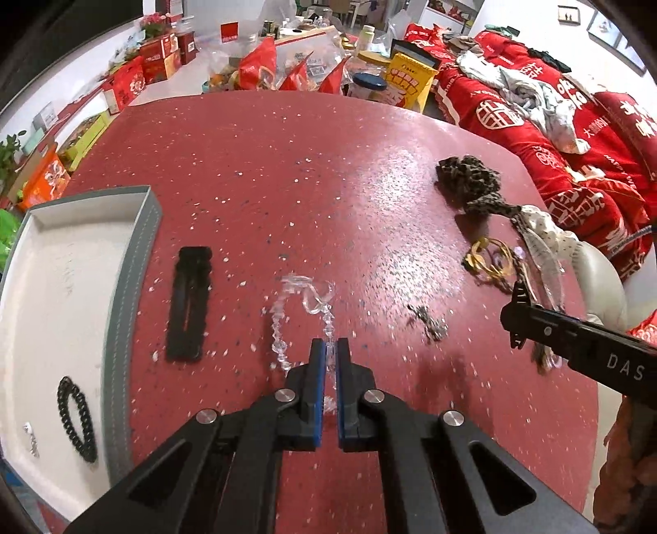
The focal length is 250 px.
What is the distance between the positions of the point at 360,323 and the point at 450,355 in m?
0.079

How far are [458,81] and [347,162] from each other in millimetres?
1610

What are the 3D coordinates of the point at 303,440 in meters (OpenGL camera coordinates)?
(-0.008, -0.047, -0.064)

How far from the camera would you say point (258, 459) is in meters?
0.049

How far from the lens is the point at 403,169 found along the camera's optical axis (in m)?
0.257

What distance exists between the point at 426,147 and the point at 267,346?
1.016ft

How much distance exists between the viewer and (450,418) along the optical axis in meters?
0.062

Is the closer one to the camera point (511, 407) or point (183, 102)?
point (511, 407)

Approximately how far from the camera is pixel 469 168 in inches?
9.03

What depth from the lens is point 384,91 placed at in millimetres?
516

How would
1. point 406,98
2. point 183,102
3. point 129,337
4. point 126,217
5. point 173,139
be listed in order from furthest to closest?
point 406,98, point 183,102, point 173,139, point 126,217, point 129,337

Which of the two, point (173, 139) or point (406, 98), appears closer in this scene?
point (173, 139)

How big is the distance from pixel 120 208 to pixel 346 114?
11.47 inches

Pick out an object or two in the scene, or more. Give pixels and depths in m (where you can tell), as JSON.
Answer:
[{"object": "black chain", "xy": [78, 419]}, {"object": "red table", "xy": [288, 185], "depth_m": 0.216}, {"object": "grey-edged tray", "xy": [136, 263], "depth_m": 0.141}, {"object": "clear bead strand", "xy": [279, 341]}]

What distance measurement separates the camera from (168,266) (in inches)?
6.51

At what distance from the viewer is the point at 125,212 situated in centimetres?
16.3

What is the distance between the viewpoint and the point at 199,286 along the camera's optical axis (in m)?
0.159

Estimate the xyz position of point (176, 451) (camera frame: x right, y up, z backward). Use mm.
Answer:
(-42, -46, -47)
